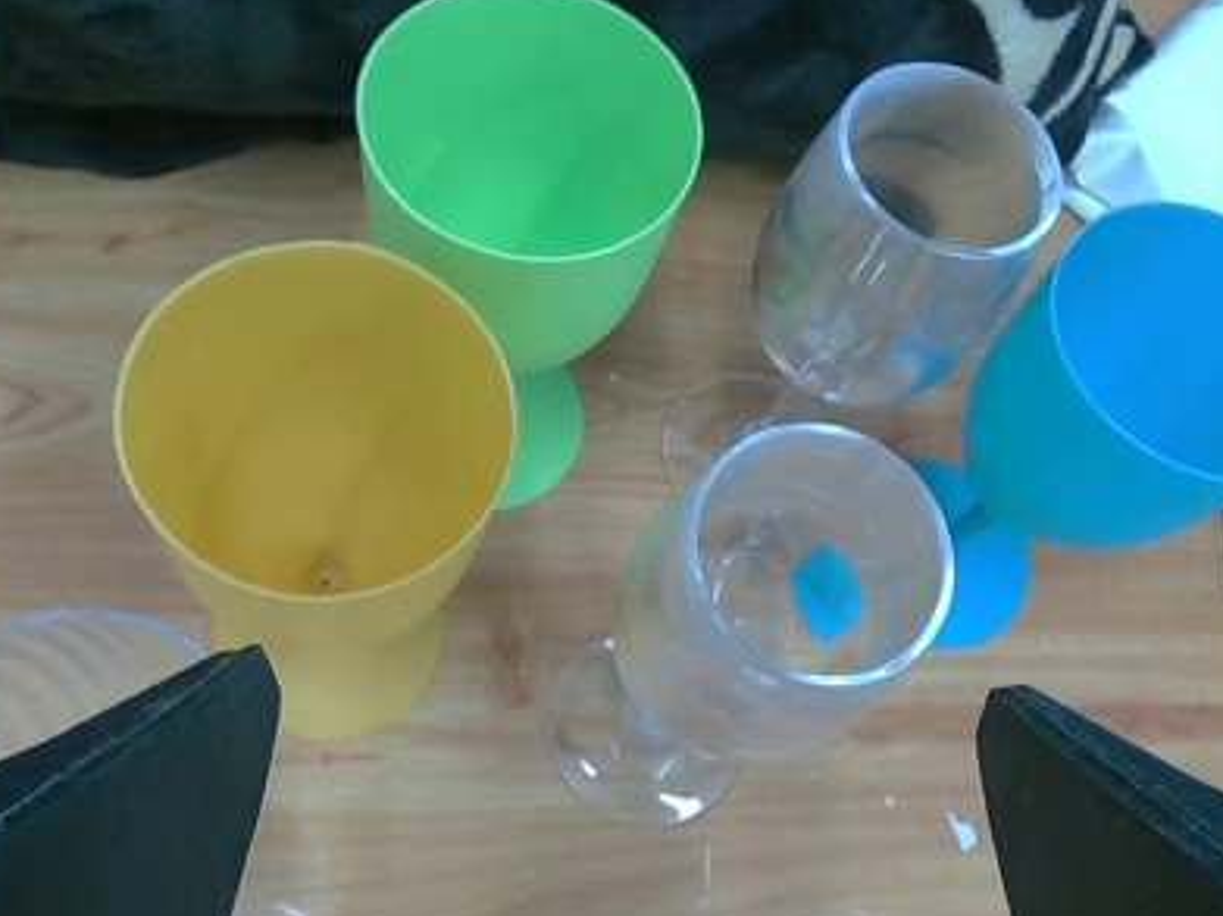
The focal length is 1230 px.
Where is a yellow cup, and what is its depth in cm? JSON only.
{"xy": [314, 401], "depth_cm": 31.8}
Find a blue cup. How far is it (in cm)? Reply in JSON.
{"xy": [1168, 379], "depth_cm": 35.4}
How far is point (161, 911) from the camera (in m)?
0.116
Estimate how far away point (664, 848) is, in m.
0.405
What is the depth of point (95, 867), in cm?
10.2
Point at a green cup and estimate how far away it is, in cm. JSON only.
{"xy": [530, 120], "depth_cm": 34.5}
